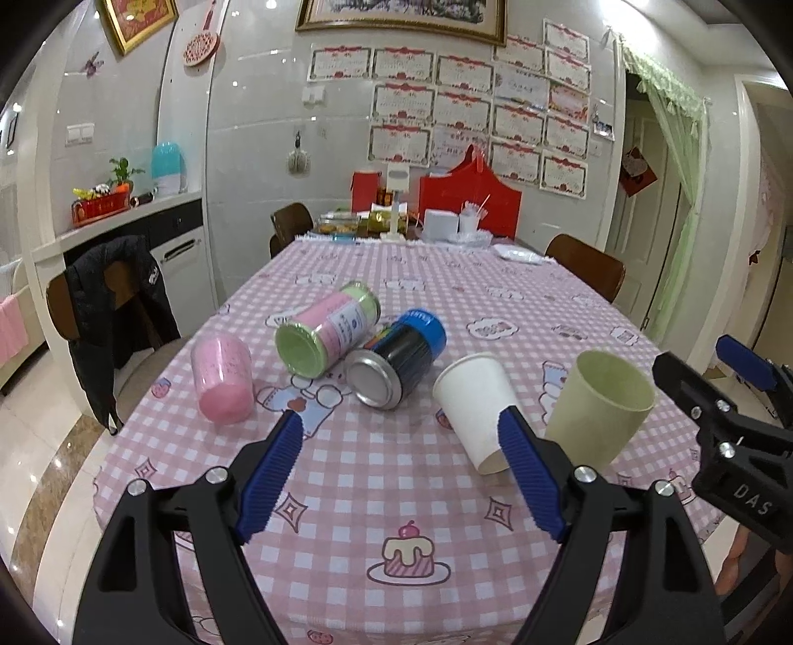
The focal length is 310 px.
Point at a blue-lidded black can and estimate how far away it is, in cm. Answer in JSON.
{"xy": [389, 366], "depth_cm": 26.5}
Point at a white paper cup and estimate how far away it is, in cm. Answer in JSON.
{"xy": [472, 390], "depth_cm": 24.6}
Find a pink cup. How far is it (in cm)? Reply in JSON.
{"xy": [221, 359], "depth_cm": 25.2}
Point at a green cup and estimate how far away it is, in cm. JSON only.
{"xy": [593, 408], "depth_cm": 17.6}
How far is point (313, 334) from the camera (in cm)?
29.6
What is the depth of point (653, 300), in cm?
174.5
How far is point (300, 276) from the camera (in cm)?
59.2
